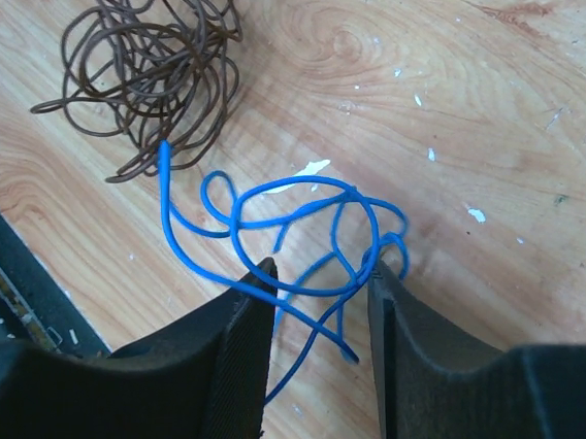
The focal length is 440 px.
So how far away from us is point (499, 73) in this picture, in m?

0.143 m from the camera.

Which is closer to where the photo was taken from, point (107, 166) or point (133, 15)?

Going with point (133, 15).

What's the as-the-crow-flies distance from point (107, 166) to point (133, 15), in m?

Somewhere around 0.071 m.

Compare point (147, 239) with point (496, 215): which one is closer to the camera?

point (496, 215)

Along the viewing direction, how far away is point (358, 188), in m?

I'd say 0.162 m.

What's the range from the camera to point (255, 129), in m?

Close to 0.187 m.

